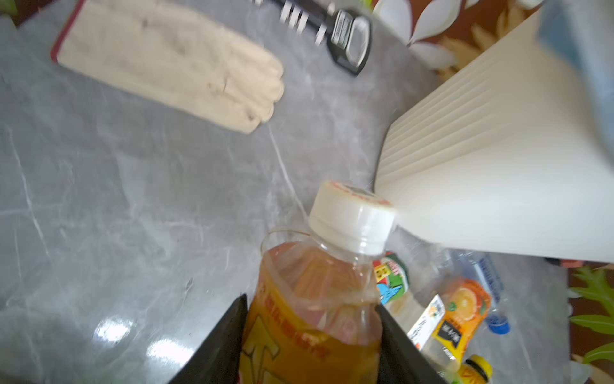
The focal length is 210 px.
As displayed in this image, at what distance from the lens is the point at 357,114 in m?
0.394

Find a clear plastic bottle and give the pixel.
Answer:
(319, 299)

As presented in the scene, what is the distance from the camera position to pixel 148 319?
227mm

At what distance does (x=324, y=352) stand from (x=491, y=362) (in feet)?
1.813

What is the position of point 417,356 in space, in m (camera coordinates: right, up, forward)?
(0.034, -0.047, 0.064)

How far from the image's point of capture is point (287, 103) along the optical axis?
343 mm

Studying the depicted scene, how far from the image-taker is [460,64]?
512mm

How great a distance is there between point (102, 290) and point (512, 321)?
0.702 m

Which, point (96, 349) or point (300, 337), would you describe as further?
point (96, 349)

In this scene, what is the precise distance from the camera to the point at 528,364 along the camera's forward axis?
0.444m

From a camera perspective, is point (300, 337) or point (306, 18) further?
point (306, 18)

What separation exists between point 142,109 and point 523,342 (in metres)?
0.790

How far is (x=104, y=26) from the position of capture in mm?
252

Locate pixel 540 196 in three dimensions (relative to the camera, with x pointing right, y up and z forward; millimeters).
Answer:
(198, -6, 181)

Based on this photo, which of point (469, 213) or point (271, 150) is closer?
point (469, 213)

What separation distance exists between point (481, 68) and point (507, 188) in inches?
5.35

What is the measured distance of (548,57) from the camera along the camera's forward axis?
17.7 cm

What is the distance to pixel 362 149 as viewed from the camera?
15.08 inches
